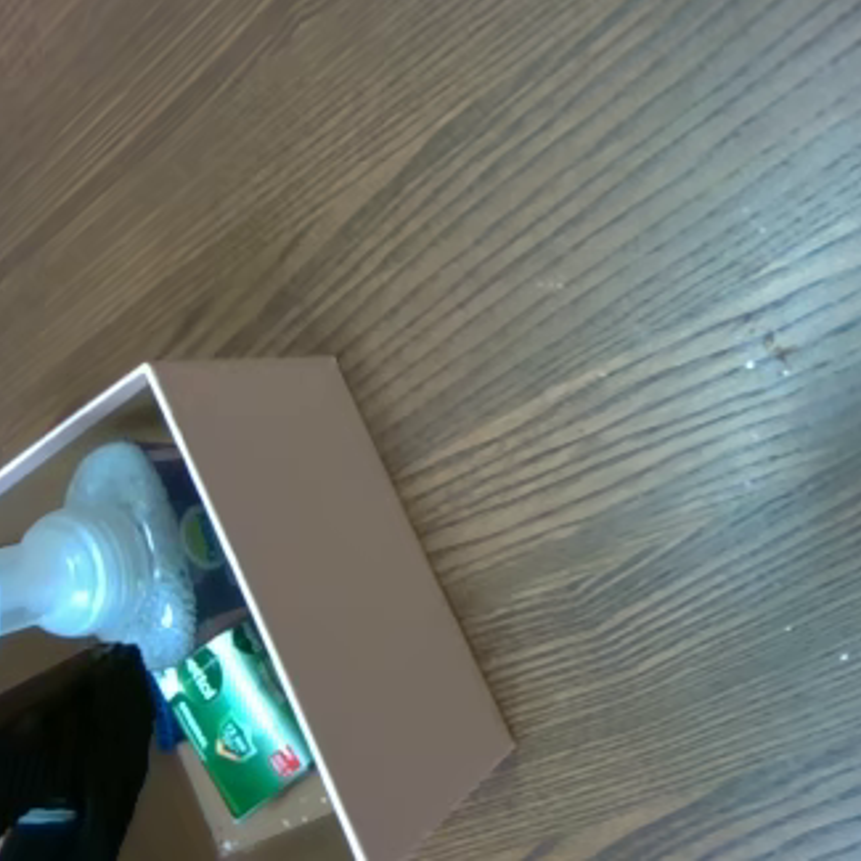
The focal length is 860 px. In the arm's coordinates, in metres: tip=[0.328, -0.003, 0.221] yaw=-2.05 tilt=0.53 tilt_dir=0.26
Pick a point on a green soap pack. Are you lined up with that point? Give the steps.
Green soap pack: at (221, 690)
Spot straight below the gripper: (788, 452)
Error right in the image ≈ -0.244 m
Error up in the image ≈ -0.119 m
Image right, in the arm's axes = (cos(yaw), sin(yaw)) = (cos(-2.05), sin(-2.05)) = (-0.461, -0.887)
Image up, in the arm's axes = (-sin(yaw), cos(yaw)) = (0.887, -0.461)
Move = error right × image right + error up × image up = -0.244 × (-0.461, -0.887) + (-0.119) × (0.887, -0.461) = (0.007, 0.271) m
Target = tip + move = (0.328, -0.003) + (0.007, 0.271) = (0.335, 0.268) m
Distance to move = √(0.007² + 0.271²) = 0.271 m
Lined up (within 0.02 m)? 0.271 ≥ 0.02, so no
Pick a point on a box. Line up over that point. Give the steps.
Box: at (374, 663)
Spot straight below the gripper: (788, 452)
Error right in the image ≈ -0.136 m
Error up in the image ≈ -0.077 m
Image right, in the arm's axes = (cos(yaw), sin(yaw)) = (cos(-2.05), sin(-2.05)) = (-0.461, -0.887)
Image up, in the arm's axes = (-sin(yaw), cos(yaw)) = (0.887, -0.461)
Move = error right × image right + error up × image up = -0.136 × (-0.461, -0.887) + (-0.077) × (0.887, -0.461) = (-0.006, 0.156) m
Target = tip + move = (0.328, -0.003) + (-0.006, 0.156) = (0.322, 0.153) m
Distance to move = √((-0.006)² + 0.156²) = 0.156 m
Lined up before the move (within 0.02 m)? 0.156 ≥ 0.02, so no
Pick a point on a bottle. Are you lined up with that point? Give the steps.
Bottle: at (91, 581)
Spot straight below the gripper: (788, 452)
Error right in the image ≈ -0.205 m
Error up in the image ≈ -0.040 m
Image right, in the arm's axes = (cos(yaw), sin(yaw)) = (cos(-2.05), sin(-2.05)) = (-0.461, -0.887)
Image up, in the arm's axes = (-sin(yaw), cos(yaw)) = (0.887, -0.461)
Move = error right × image right + error up × image up = -0.205 × (-0.461, -0.887) + (-0.040) × (0.887, -0.461) = (0.059, 0.200) m
Target = tip + move = (0.328, -0.003) + (0.059, 0.200) = (0.387, 0.197) m
Distance to move = √(0.059² + 0.200²) = 0.209 m
Lined up (within 0.02 m)? 0.209 ≥ 0.02, so no
